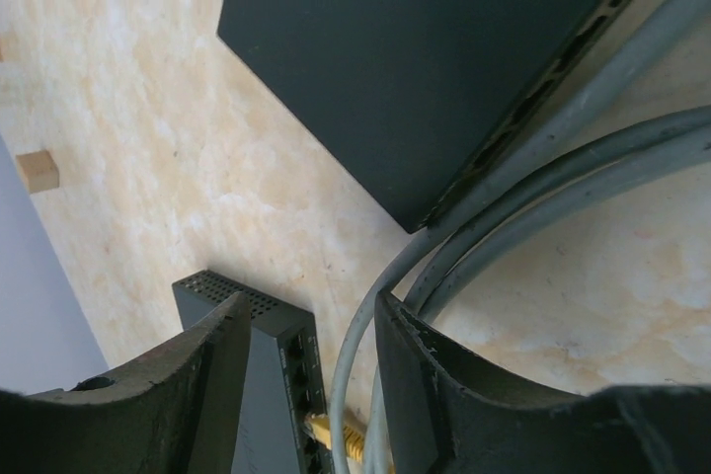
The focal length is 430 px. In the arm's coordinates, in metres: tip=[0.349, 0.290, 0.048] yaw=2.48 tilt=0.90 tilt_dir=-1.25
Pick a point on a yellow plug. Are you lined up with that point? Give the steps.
Yellow plug: at (324, 430)
Where the gripper would land, going straight down: (373, 268)
Offset right in the image ≈ -0.016 m
Offset up in the image ≈ -0.092 m
Image right, in the arm's axes = (cos(yaw), sin(yaw)) = (cos(2.48), sin(2.48)) = (-0.789, 0.614)
Image up, in the arm's axes = (-sin(yaw), cos(yaw)) = (-0.614, -0.789)
Move = offset right × image right + offset up × image up = -0.016 × (-0.789, 0.614) + (-0.092) × (-0.614, -0.789) = (0.069, 0.063) m
New position = tip + move = (0.349, 0.290) + (0.069, 0.063) = (0.418, 0.353) m
Distance to move = √(0.069² + 0.063²) = 0.093 m
Lined up (within 0.02 m)? 0.093 ≥ 0.02, so no
